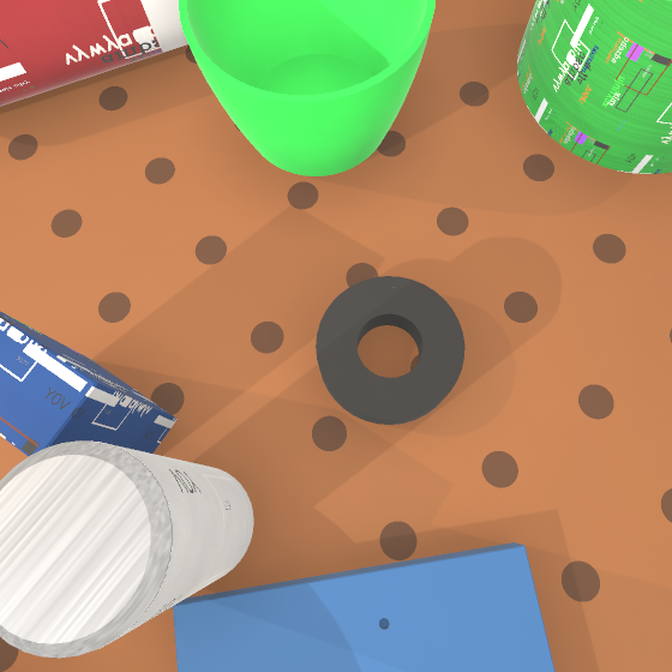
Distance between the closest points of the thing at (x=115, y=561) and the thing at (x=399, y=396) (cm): 6
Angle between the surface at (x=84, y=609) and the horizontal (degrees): 0
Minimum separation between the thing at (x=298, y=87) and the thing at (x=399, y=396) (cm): 7
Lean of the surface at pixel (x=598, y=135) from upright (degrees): 0
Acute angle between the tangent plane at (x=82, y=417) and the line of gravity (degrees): 0
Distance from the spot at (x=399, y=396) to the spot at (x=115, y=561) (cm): 15
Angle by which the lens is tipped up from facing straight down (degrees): 16
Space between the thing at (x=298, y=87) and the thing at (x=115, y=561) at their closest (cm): 15
